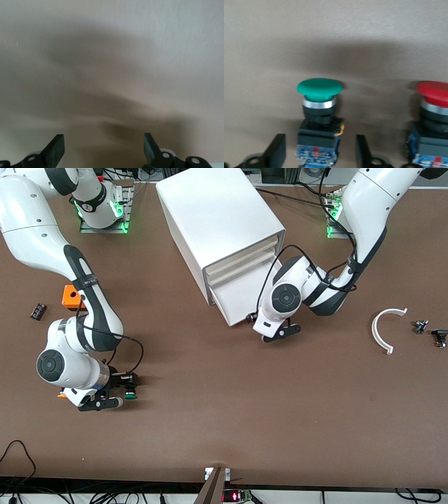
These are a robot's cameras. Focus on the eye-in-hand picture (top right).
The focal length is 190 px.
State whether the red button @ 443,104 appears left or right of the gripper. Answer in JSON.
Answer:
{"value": "right"}
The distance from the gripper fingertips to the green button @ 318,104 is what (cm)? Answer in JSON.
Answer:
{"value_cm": 3.7}
